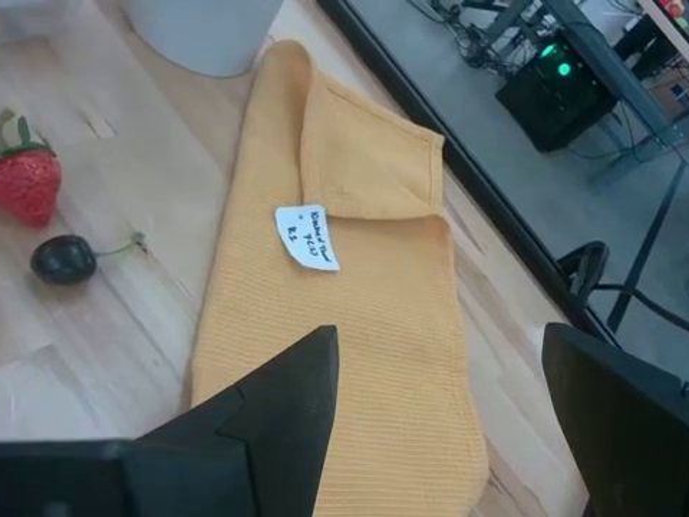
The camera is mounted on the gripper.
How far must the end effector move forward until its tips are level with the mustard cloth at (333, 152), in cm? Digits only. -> 26.3
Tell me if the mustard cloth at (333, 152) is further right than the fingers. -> no
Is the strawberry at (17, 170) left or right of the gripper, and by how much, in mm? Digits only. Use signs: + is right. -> -184
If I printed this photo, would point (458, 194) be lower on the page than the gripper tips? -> no
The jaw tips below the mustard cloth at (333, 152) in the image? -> yes
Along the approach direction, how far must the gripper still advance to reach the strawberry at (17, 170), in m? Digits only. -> 0.115
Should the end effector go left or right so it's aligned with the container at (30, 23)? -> left
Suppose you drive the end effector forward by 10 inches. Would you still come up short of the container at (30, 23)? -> no
